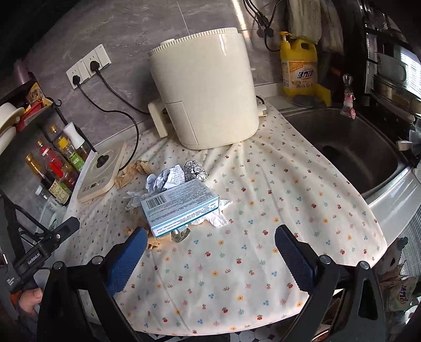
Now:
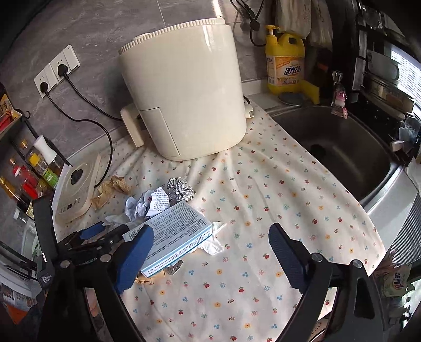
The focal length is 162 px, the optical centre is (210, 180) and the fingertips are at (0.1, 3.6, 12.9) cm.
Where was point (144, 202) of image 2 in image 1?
[163, 176]
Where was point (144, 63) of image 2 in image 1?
[170, 64]
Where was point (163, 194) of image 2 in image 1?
[180, 171]
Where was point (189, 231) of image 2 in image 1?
[198, 200]
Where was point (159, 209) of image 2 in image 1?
[175, 183]
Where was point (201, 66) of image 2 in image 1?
[217, 69]
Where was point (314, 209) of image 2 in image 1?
[314, 194]
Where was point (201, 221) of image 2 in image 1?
[209, 194]
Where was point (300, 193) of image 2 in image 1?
[301, 180]
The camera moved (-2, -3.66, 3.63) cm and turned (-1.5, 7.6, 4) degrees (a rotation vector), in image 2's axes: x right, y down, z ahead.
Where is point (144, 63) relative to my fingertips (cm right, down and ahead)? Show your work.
Match in image 1: (170, 64)
Lens distortion: too large to triangulate
Estimated depth ~ 16.9 cm
Right of the camera ~ -9.3 cm
Down from the camera ~ -16.5 cm
From the fingertips = (right, down, depth) - fingertips = (-9.3, -16.5, 16.9) - (0.1, 3.6, 12.9) = (-9.4, -20.1, 4.0) cm
If I closed now, would that point be between the fingertips? no
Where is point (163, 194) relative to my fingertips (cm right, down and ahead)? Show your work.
Match in image 1: (180, 171)
Lens distortion: small
Corrected for the turn = (180, 171) rotated by (1.5, -7.6, -4) degrees = (156, 169)
Disparity in y = 169 - 194 = -25 px
Pixels from centre = 169 - 180 = -11 px
Depth = (focal length * move down - pixels from centre * move ahead) / disparity = (162 * (-3.66) - (-11) * 3.63) / (-25) = (-592.92 - (-39.93)) / (-25) = -552.99 / (-25) = 22.1 cm
Right of the camera ~ -6.6 cm
Down from the camera ~ 2.0 cm
From the fingertips = (right, down, depth) - fingertips = (-6.6, 2.0, 22.1) - (0.1, 3.6, 12.9) = (-6.7, -1.6, 9.2) cm
If I closed now, would that point be between the fingertips? no
